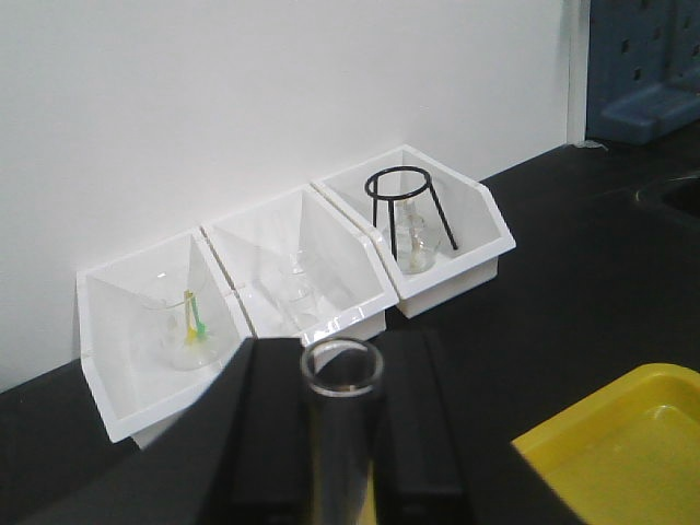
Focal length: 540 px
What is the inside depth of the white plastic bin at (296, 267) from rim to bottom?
10.4 cm
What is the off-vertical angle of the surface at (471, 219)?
5 degrees
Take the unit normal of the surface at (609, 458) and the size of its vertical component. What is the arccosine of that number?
1 degree
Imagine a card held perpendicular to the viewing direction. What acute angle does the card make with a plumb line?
35 degrees
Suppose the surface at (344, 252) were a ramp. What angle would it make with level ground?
83 degrees
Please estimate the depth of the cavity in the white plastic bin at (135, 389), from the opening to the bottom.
10.9 cm
